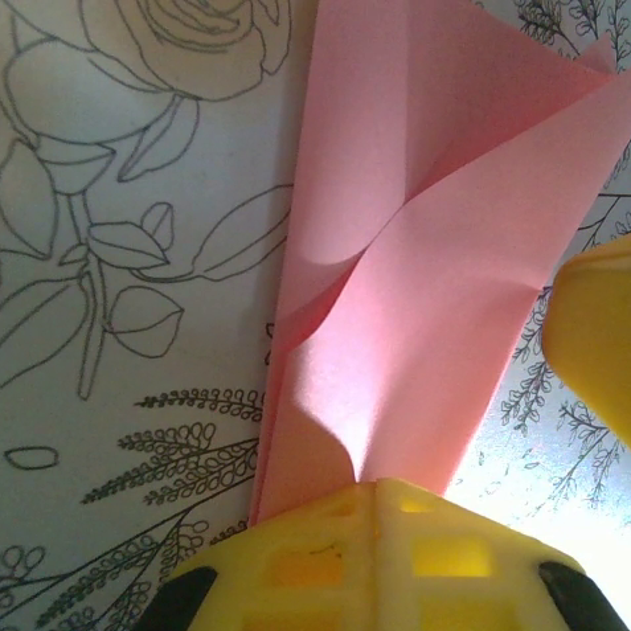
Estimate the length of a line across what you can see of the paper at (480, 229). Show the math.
Physical size ≈ 9.0 cm
Endpoints: (445, 487), (508, 26)
Size in the image = √((508 − 445)² + (487 − 26)²) = 465 px
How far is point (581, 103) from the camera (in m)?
0.11
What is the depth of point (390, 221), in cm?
8.4
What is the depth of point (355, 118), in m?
0.08
